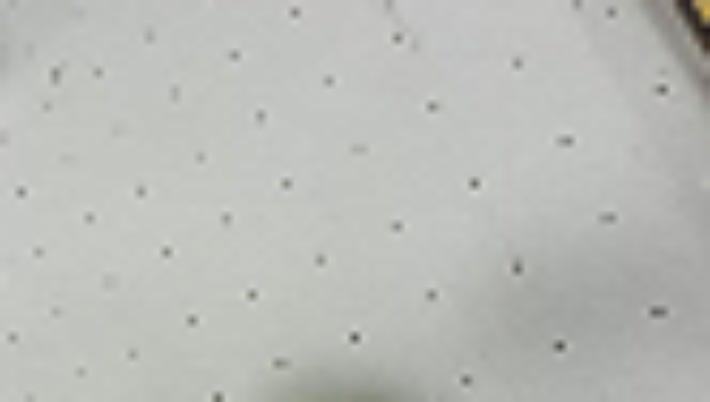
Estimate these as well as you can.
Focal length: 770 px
true distance the point at (175, 243) to the point at (431, 12) - 11.1 cm.
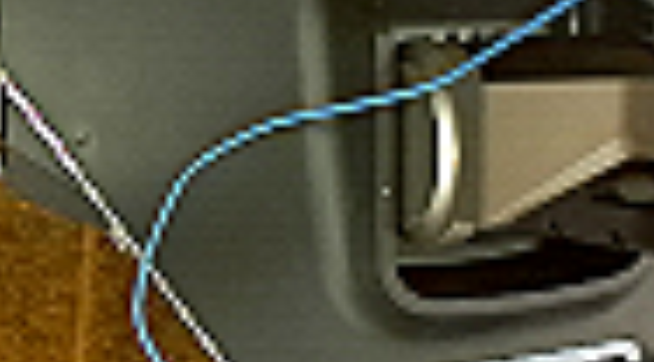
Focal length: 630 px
true distance the point at (100, 45) to the point at (240, 38) - 8.4 cm.
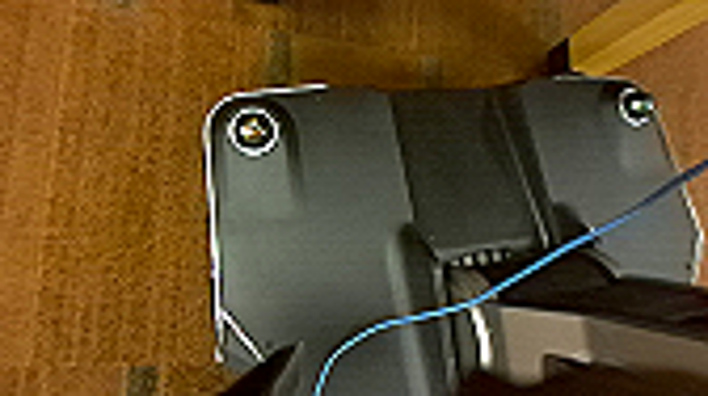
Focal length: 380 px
true distance the point at (229, 153) to the point at (86, 40) - 47.6 cm.
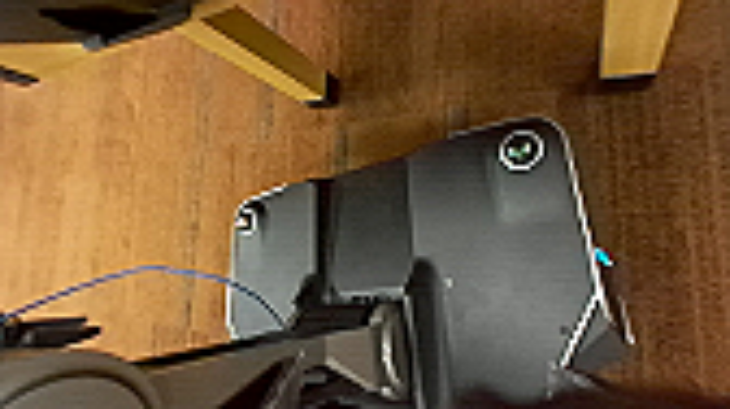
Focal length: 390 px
true distance the point at (432, 71) to the point at (393, 171) - 36.7 cm.
